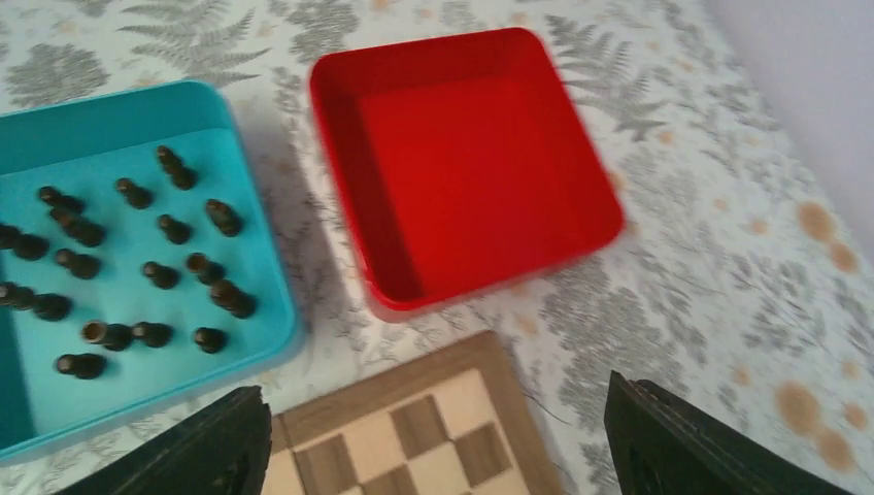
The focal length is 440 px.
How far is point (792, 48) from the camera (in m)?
0.428
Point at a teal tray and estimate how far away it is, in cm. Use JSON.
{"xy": [80, 143], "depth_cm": 29.0}
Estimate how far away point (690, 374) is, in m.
0.342
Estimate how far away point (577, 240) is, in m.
0.355
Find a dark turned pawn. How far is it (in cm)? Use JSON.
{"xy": [80, 365], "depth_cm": 24.8}
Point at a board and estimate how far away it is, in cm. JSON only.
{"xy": [426, 432], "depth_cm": 27.0}
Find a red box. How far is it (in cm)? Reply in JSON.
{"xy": [477, 198], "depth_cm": 35.1}
